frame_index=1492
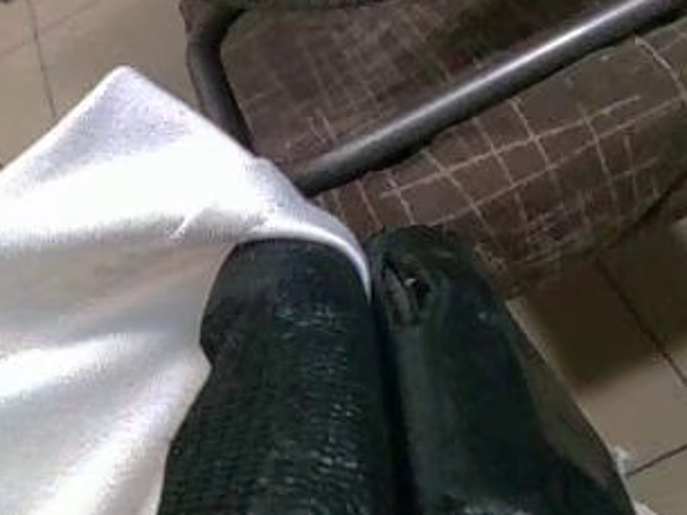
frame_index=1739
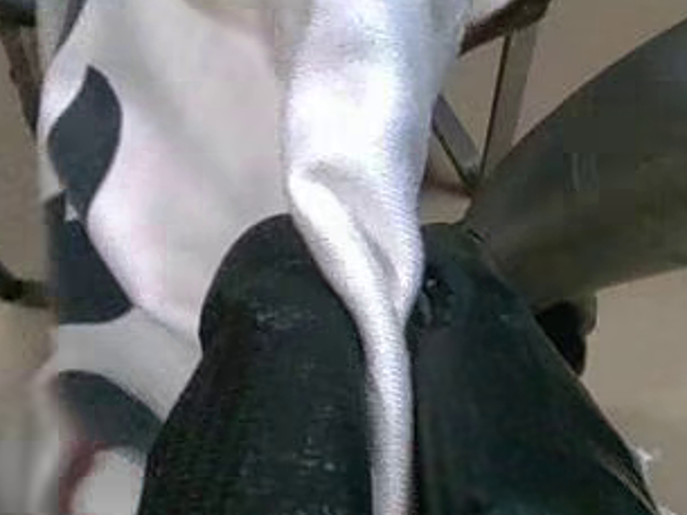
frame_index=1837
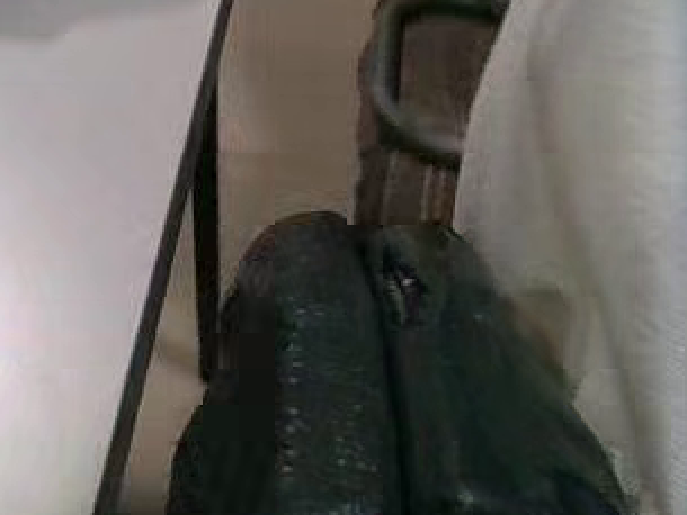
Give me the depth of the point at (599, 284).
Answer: 8.3 cm
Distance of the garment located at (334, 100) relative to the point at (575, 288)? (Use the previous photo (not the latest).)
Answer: 42.9 cm
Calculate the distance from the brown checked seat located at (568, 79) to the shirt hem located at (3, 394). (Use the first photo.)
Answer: 54.4 cm
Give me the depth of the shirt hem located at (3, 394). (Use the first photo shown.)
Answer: 10.4 cm
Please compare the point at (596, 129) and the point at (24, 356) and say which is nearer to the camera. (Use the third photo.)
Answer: the point at (596, 129)
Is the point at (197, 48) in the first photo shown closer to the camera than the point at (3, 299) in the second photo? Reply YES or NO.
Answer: YES
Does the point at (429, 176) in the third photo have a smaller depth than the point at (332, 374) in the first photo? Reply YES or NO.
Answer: NO
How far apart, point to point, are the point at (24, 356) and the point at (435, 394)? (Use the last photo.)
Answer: 16.3 cm
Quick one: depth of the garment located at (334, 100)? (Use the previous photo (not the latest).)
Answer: 7.8 cm
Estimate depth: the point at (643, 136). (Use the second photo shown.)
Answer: 38.4 cm
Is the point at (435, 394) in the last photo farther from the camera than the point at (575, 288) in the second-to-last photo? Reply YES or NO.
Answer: NO
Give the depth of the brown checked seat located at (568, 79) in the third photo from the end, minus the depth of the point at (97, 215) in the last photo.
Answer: 36.0 cm
